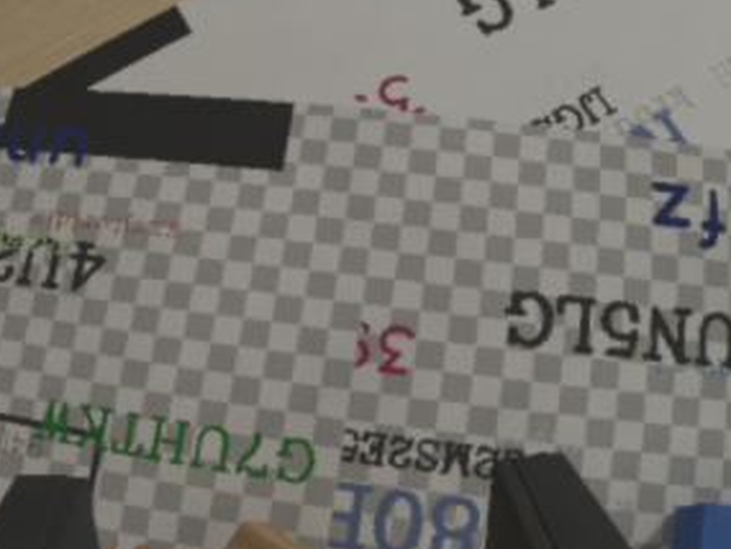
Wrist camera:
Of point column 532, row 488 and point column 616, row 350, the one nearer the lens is point column 532, row 488.
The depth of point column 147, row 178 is 12 in.
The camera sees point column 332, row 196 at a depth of 11 in.
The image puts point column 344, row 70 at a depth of 12 in.
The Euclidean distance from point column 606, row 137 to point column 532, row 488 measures 9 in.
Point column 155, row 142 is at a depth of 12 in.
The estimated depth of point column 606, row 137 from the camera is 12 in.
